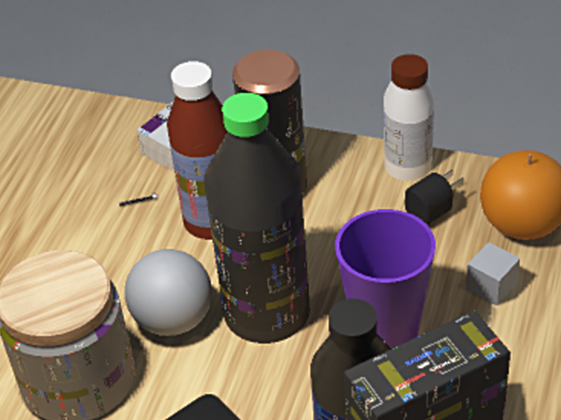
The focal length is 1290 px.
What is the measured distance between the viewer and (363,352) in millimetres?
794

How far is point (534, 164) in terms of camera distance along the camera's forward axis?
1018 millimetres

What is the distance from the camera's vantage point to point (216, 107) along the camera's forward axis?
0.998 metres

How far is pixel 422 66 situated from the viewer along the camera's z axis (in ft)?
3.434

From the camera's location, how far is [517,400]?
3.083 feet

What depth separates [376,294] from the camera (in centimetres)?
91.7

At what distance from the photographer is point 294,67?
3.335 feet

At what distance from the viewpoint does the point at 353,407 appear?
76.6cm

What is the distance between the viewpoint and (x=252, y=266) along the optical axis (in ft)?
3.055
